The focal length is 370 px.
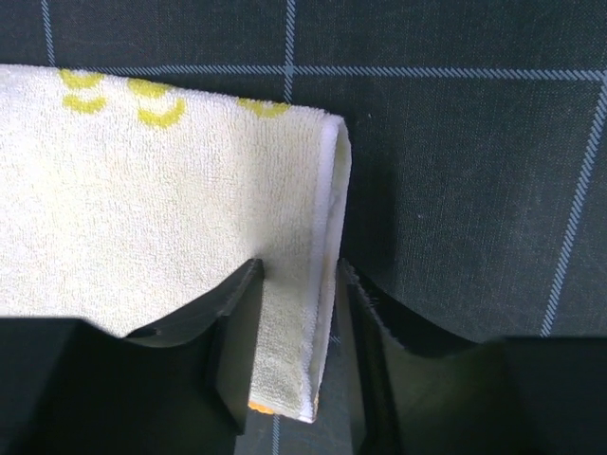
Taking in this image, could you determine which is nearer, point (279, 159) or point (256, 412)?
point (279, 159)

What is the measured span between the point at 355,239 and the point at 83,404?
119 millimetres

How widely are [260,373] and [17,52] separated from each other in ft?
0.58

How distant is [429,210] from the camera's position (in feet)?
0.45

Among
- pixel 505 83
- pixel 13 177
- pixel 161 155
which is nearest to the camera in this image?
pixel 505 83

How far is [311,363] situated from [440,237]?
72 millimetres

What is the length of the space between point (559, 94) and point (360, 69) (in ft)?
0.21

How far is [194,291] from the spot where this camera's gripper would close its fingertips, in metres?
0.05

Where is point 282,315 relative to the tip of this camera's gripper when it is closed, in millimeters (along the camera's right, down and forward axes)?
(-6, 18, 0)

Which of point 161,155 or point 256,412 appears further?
point 256,412

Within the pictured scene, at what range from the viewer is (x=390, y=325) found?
0.09 m

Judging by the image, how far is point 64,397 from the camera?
3.3cm

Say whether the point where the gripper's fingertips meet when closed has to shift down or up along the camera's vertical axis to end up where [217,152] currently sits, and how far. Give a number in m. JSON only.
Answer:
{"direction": "up", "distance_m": 0.045}

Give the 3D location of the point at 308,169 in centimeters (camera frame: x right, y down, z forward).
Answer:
(0.1, -2.0, 12.6)

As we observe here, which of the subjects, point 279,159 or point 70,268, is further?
point 70,268

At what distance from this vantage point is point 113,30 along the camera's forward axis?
15.1 cm

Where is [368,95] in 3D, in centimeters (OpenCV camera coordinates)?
(2.3, -4.7, 13.3)

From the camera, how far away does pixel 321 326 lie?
148 mm

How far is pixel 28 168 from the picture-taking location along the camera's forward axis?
16.2cm

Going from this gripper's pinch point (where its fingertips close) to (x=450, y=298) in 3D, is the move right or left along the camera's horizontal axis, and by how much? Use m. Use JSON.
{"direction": "right", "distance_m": 0.059}

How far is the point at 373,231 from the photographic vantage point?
0.475 feet

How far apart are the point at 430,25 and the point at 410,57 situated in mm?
11

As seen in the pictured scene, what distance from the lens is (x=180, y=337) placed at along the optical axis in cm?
7.0

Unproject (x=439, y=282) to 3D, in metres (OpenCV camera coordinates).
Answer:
(0.052, 0.021, 0.143)

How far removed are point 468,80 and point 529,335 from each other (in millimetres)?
97

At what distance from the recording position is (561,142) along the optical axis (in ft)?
0.40

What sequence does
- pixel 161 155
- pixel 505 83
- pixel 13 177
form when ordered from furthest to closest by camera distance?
1. pixel 13 177
2. pixel 161 155
3. pixel 505 83
